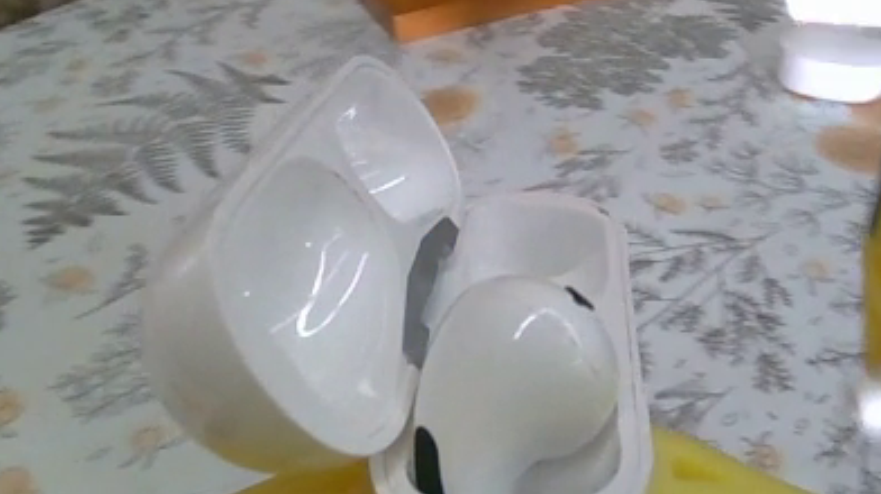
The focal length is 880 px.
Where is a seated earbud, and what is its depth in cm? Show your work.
Pixel: (520, 373)
Edge pixels: (419, 392), (616, 392)
Span in pixels = 616 - 419 = 197 px
Actual span ≈ 1.5 cm
Distance = focal length * actual span / span in pixels = 880 * 1.5 / 197 = 6.7 cm
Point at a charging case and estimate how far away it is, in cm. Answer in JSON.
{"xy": [300, 295], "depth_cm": 6.4}
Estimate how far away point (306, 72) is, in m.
0.476
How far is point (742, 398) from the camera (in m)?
0.298
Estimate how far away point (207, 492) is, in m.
0.269
